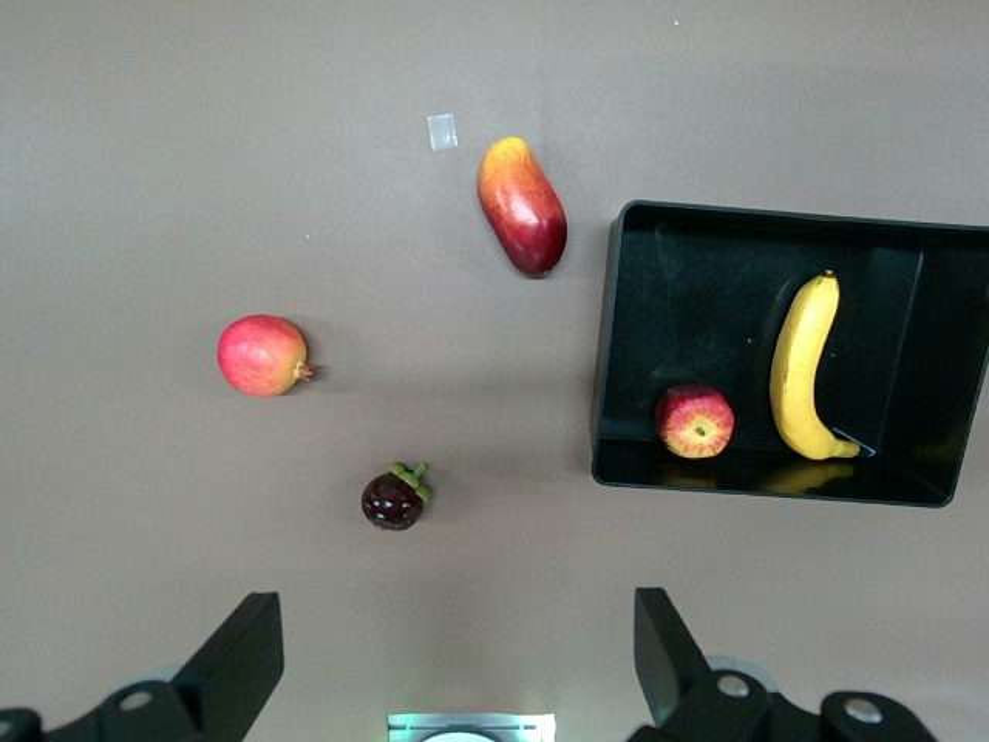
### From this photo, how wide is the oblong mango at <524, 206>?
Approx. 2.4 in

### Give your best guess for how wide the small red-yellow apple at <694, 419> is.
Approx. 2.9 in

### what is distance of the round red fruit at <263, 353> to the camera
Approx. 21.2 in

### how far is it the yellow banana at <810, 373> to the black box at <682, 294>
Approx. 5.5 in

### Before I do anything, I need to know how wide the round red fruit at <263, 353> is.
Approx. 3.1 in

